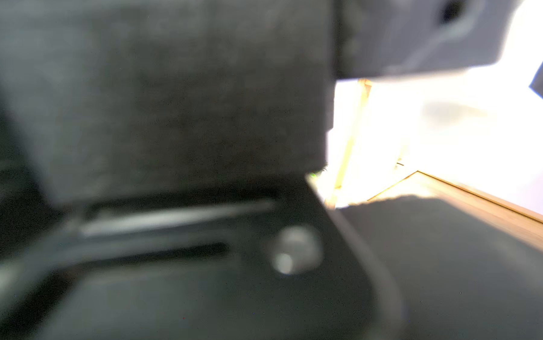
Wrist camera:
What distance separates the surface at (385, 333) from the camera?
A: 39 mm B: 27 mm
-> B
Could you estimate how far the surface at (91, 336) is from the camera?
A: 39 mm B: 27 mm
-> B
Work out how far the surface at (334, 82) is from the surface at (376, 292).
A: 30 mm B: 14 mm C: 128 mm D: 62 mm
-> A
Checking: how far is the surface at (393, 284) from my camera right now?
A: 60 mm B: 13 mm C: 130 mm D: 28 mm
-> D
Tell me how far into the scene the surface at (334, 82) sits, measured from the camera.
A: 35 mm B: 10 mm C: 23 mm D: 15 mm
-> A
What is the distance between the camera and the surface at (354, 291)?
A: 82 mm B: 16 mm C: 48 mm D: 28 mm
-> D
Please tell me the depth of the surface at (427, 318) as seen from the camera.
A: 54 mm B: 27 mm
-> B
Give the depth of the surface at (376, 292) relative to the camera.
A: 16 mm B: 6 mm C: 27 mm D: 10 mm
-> C
